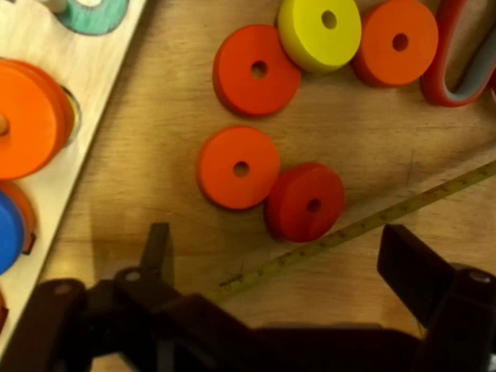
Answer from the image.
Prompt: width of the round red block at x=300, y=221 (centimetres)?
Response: Roughly 3.3 centimetres.

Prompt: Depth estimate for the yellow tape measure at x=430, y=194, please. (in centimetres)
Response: 18.4 centimetres from the camera.

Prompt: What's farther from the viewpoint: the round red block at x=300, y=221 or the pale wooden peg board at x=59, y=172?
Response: The round red block is deeper.

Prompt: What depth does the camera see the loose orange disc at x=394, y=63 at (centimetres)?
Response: Close to 16.8 centimetres.

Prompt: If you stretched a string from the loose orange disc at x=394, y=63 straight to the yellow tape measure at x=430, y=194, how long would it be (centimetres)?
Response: Best guess: 6.4 centimetres.

